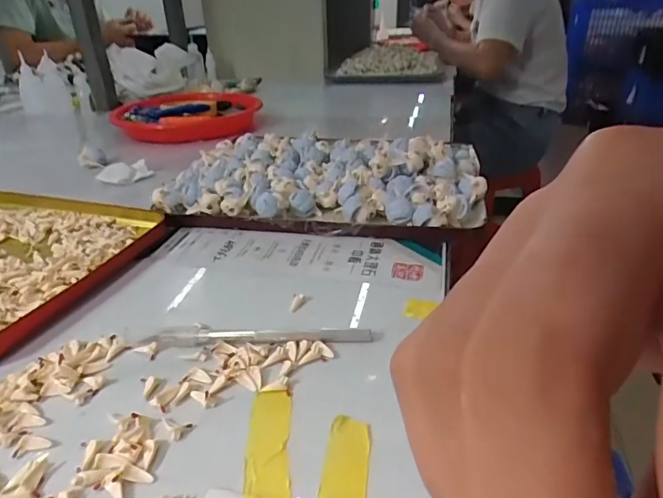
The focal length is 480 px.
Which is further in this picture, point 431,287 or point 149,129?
point 149,129

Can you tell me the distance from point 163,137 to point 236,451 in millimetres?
526

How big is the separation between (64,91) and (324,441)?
2.689 ft

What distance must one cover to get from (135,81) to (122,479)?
75.7cm

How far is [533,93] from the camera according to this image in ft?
4.16

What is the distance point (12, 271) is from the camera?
1.154 feet

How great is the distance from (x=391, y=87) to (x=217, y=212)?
727 millimetres

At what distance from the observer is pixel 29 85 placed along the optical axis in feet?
2.71

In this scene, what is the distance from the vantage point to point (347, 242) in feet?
1.30

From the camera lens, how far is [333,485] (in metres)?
0.21

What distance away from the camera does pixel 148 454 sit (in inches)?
8.67

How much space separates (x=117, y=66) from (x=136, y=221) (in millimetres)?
530

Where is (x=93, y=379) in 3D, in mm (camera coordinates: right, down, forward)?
(-131, 71, 262)

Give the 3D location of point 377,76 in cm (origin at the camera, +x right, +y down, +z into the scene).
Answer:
(9.8, -36.7, 102.0)

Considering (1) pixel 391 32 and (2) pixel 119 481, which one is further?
(1) pixel 391 32

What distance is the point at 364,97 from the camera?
1095 mm

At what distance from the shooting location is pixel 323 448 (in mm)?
223

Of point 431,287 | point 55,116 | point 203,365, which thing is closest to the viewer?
point 203,365

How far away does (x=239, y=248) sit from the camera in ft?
1.30

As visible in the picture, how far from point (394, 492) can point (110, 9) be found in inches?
82.51

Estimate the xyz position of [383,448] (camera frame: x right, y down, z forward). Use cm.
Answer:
(2.5, 9.3, 22.4)

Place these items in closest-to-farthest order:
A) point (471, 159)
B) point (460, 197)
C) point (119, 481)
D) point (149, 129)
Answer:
point (119, 481), point (460, 197), point (471, 159), point (149, 129)

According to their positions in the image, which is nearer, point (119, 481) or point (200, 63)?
point (119, 481)
